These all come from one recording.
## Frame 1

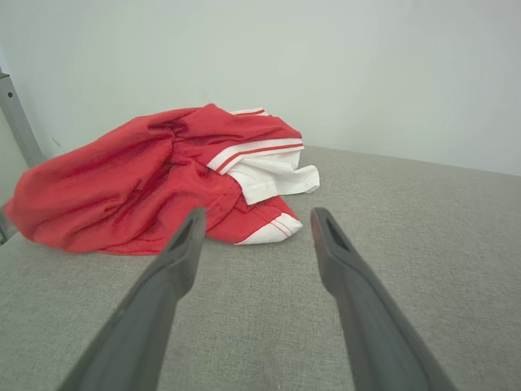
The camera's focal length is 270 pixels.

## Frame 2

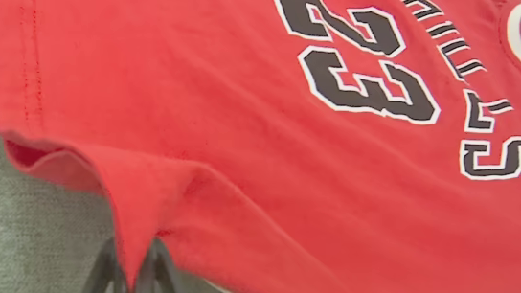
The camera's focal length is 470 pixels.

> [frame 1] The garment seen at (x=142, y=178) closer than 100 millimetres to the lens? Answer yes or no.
no
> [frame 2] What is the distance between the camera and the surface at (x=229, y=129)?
The surface at (x=229, y=129) sits about 186 millimetres away.
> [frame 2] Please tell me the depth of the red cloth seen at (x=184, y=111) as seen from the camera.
Roughly 178 millimetres from the viewpoint.
